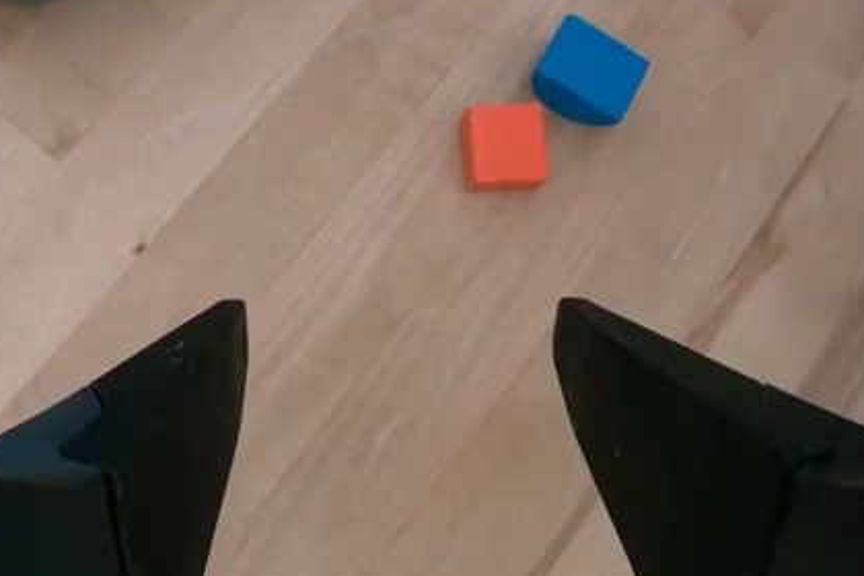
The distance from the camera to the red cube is 10 in.
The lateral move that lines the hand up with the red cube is 2 in to the right.
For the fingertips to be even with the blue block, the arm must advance 6 in.
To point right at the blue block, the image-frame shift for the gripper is up.
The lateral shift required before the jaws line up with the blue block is 3 in to the right.
